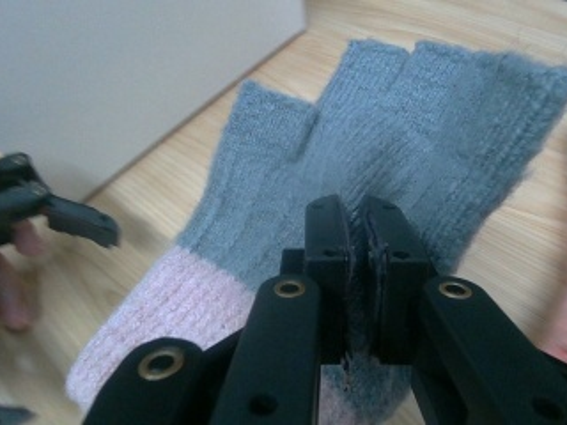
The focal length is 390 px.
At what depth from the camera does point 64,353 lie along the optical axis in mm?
239

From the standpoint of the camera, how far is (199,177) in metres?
0.30

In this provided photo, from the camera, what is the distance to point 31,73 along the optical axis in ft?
0.77

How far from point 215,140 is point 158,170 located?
5.1 centimetres

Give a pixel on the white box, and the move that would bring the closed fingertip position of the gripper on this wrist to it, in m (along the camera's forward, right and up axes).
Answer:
(114, 80), offset (0.161, -0.133, 0.097)

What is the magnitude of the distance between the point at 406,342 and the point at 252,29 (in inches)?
12.86

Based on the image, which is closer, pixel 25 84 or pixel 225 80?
pixel 25 84

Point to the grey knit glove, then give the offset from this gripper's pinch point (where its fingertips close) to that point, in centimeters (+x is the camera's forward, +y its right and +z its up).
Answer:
[431,124], offset (-0.7, 2.4, 3.1)

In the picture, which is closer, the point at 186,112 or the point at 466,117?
the point at 466,117

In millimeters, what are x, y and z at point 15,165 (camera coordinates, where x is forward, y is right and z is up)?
(221, -147, 26)

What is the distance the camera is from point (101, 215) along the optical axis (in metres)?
0.23

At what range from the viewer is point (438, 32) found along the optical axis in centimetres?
36.2

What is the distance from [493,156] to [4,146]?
0.27 metres

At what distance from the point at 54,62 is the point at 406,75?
0.22 metres

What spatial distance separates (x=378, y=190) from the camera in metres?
0.10

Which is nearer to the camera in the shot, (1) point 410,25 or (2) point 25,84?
(2) point 25,84

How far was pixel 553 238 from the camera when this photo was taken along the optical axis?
0.23 m

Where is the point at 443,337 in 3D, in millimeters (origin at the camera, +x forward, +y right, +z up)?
(59, 25, -20)

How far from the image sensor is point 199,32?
30.2cm
